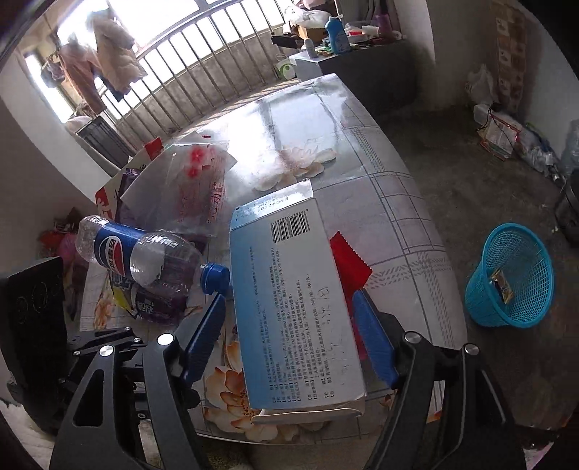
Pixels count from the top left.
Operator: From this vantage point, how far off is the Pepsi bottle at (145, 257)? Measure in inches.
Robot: 7.5 inches
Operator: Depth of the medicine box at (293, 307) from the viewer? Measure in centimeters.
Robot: 12.7 centimeters
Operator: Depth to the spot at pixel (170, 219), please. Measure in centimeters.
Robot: 25.2 centimeters
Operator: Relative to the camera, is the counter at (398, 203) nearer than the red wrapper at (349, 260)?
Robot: no
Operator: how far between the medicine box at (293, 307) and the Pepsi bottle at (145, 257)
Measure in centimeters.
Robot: 16.0 centimeters
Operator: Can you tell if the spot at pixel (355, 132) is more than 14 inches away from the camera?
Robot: no
